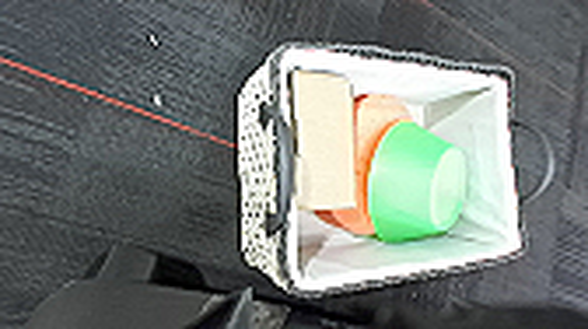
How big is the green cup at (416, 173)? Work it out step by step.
Actual size ≈ 17.2 cm
Opposite edges: (416, 124), (416, 236)
Apparent size = 236 - 124 = 112 px
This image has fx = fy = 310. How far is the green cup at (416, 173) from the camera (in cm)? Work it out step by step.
Distance = focal length × actual size / apparent size = 310 × 17.2 / 112 = 47.6 cm
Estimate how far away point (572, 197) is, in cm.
80.7
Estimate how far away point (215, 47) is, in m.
0.50
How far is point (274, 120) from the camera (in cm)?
32.0
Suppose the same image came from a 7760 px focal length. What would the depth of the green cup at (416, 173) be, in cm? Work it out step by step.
Distance = focal length × actual size / apparent size = 7760 × 17.2 / 112 = 1191.7 cm
